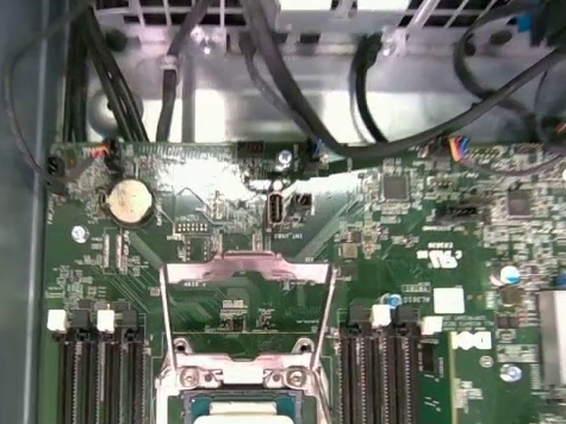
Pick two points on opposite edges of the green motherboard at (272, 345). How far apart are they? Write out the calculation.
Actual span ≈ 22.5 cm
Edges: (40, 339), (541, 352)
Span in pixels = sqrt((541 - 40)^2 + (352 - 339)^2) = 501 px
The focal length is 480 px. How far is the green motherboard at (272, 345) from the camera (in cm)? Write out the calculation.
Depth = focal length * actual span / span in pixels = 480 * 22.5 / 501 = 21.6 cm
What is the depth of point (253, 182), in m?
0.221
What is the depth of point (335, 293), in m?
0.215
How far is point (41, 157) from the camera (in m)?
0.215
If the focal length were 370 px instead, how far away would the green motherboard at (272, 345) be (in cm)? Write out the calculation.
Depth = focal length * actual span / span in pixels = 370 * 22.5 / 501 = 16.6 cm
